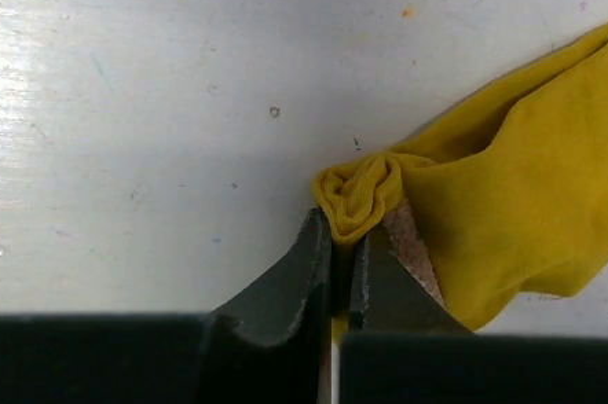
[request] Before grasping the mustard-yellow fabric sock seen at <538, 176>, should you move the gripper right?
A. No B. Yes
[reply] B
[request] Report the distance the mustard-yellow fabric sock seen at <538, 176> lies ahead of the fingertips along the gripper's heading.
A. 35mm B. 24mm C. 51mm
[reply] B
